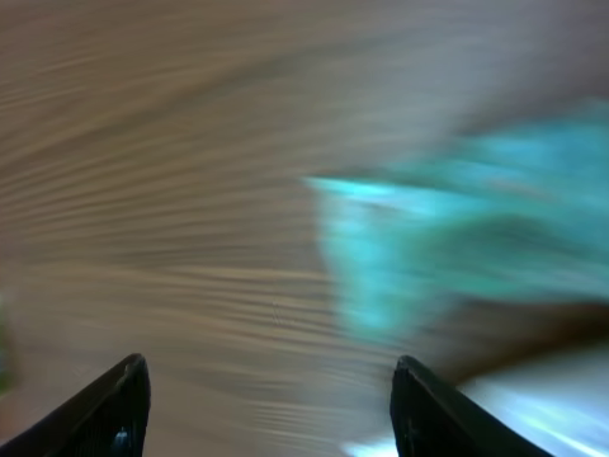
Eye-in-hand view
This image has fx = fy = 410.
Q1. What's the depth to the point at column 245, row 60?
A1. 0.218 meters, roughly.

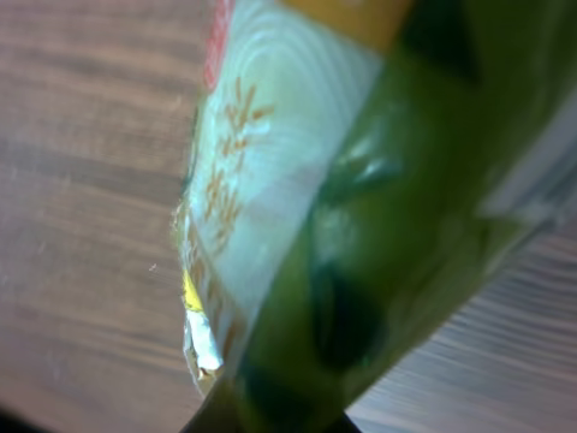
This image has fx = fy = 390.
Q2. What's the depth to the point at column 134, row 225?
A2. 0.141 meters, roughly.

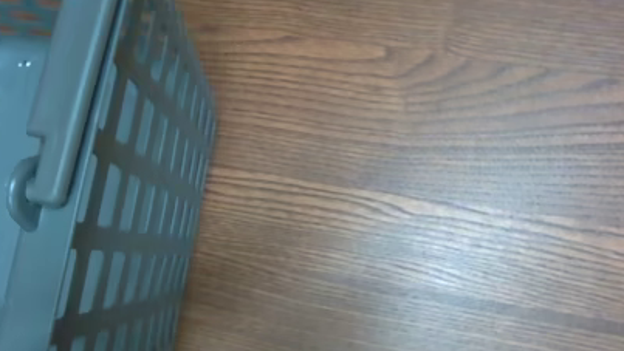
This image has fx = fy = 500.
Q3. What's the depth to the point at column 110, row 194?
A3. 0.207 meters, roughly.

